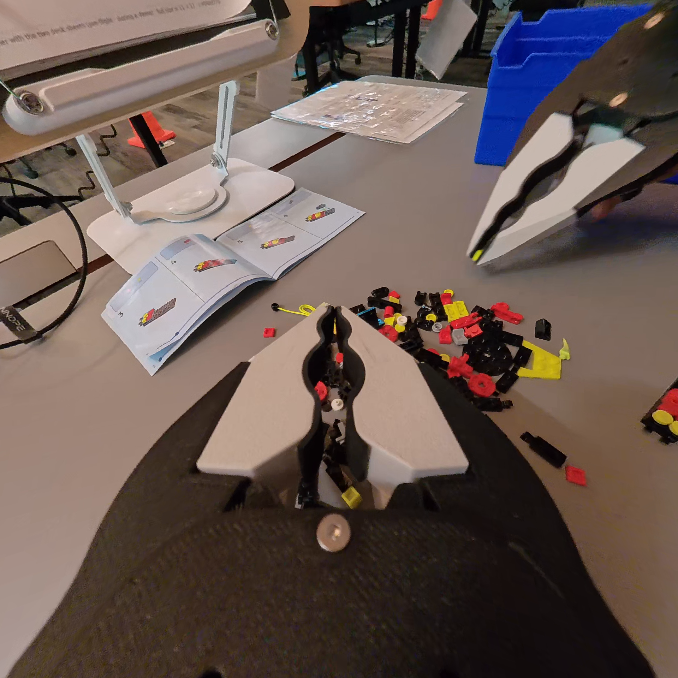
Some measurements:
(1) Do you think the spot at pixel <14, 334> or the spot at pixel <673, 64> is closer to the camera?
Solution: It looks like the spot at pixel <673, 64> is nearer.
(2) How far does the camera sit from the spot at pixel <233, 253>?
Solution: About 28.2 cm.
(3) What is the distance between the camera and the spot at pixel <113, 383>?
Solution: Around 21.8 cm.
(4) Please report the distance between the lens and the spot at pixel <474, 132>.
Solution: I'd estimate 41.5 cm.
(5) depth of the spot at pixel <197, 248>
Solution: 27.1 cm or so.
